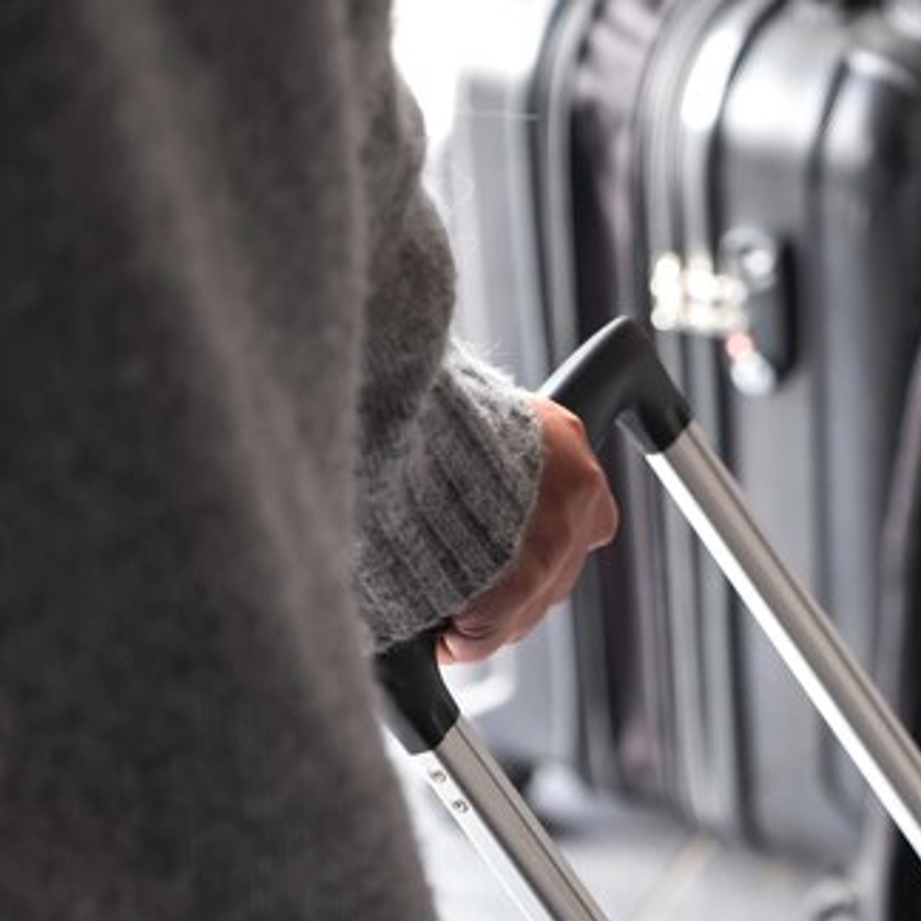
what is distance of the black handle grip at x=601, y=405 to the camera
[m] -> It's about 1.600 metres away.
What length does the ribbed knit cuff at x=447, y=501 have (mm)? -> Probably 106 millimetres.
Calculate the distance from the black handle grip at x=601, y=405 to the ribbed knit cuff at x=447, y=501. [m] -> My estimate is 0.126 metres.
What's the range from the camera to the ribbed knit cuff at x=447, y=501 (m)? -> Somewhere near 1.490 metres.
